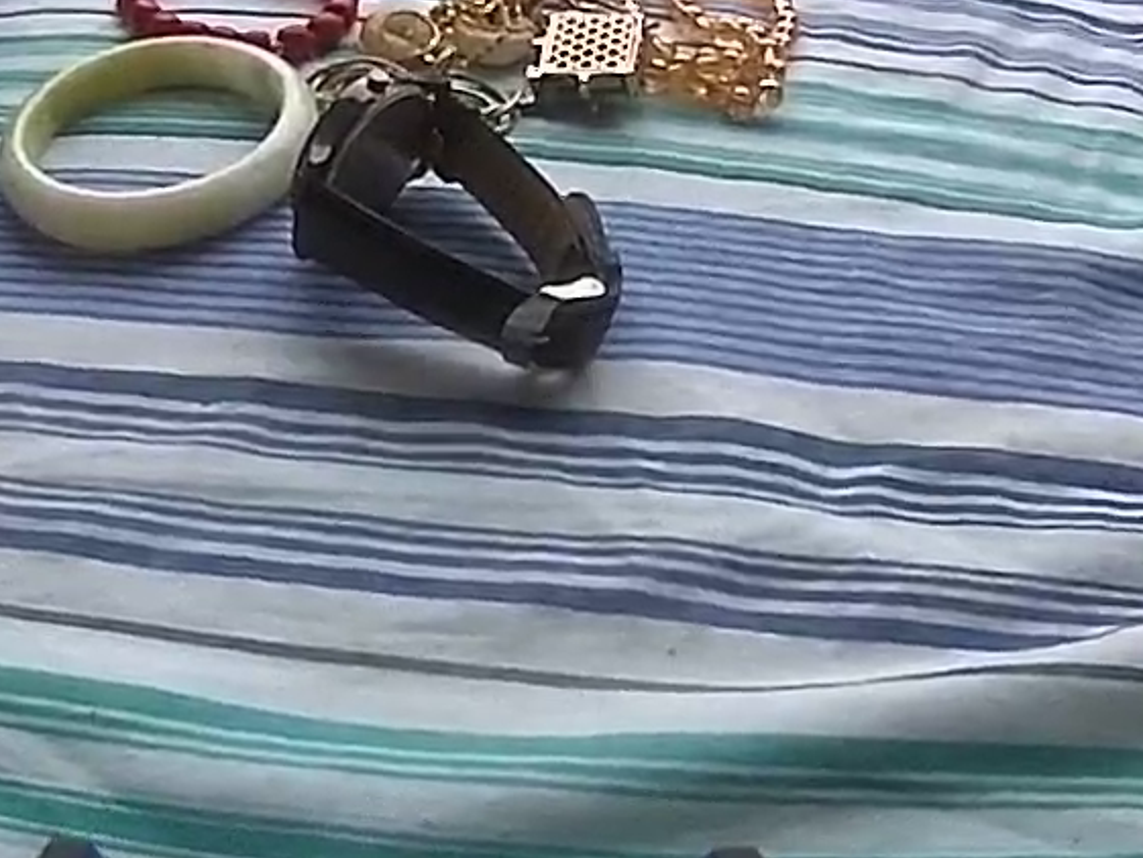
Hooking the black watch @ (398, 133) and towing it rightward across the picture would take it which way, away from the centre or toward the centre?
Toward the centre
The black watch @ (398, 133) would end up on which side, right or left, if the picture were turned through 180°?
Right
